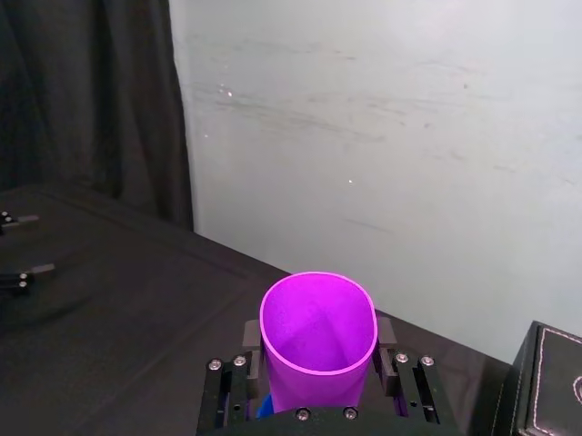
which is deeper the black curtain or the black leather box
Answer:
The black curtain.
